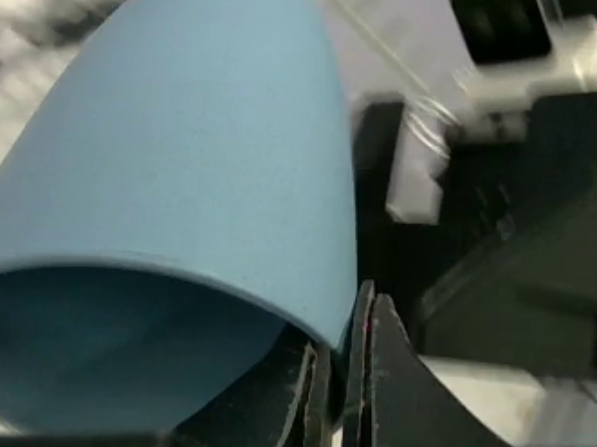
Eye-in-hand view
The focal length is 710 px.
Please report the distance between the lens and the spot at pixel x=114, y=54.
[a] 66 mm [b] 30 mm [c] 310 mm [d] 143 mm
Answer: [d]
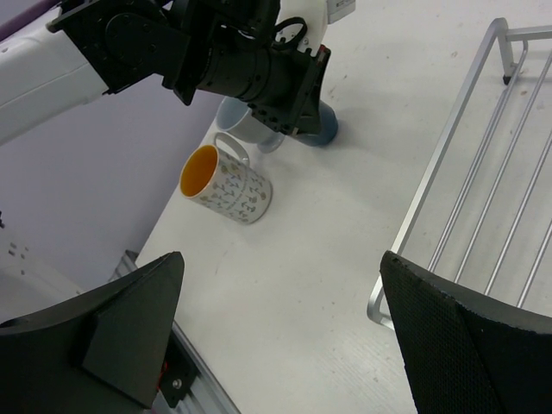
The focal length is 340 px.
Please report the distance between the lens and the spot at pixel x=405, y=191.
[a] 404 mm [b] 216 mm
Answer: [a]
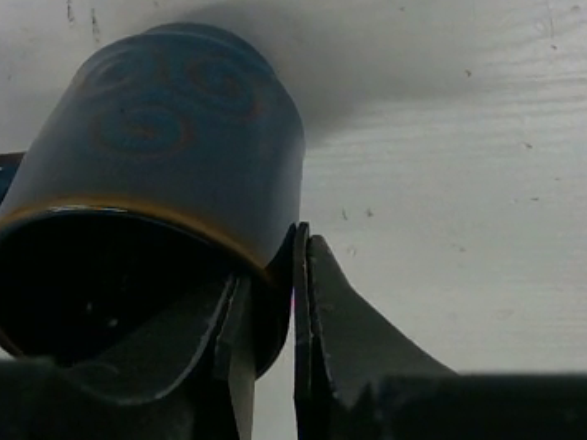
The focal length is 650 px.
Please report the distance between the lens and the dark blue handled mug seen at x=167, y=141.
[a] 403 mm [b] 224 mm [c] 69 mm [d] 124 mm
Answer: [d]
